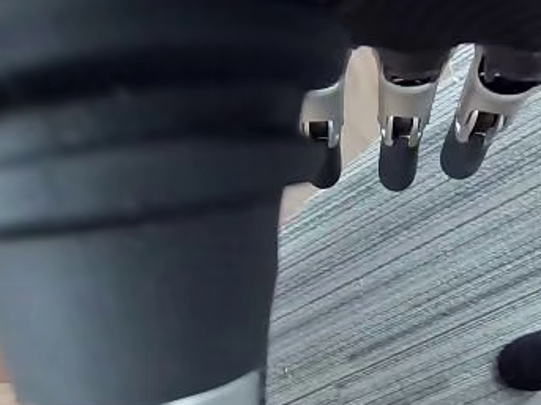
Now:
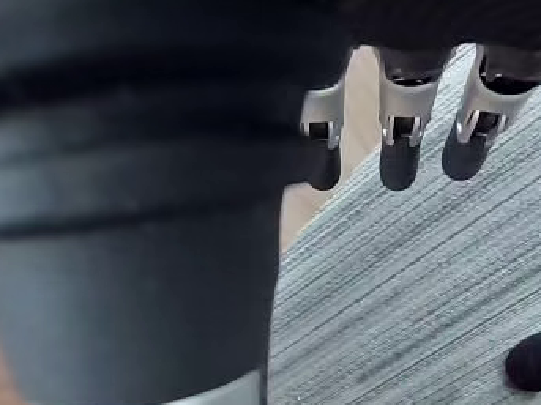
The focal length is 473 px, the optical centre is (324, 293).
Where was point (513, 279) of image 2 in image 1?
[517, 276]
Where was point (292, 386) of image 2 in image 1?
[281, 357]
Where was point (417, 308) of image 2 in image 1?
[416, 293]
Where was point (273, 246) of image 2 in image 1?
on the gripper
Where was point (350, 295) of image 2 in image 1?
[350, 272]
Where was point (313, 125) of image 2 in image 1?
on the gripper
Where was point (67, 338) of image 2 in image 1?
on the gripper
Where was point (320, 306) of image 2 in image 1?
[318, 280]
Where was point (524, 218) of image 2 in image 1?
[536, 215]
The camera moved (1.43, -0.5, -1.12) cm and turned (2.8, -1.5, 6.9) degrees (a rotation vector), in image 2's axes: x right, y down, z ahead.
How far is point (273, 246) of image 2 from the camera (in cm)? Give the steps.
Match in image 1: it moves with the camera, so can't triangulate
Depth by eye ≈ 6.8 cm
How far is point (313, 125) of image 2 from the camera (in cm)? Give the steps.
Match in image 1: it moves with the camera, so can't triangulate
Depth by eye ≈ 14.6 cm
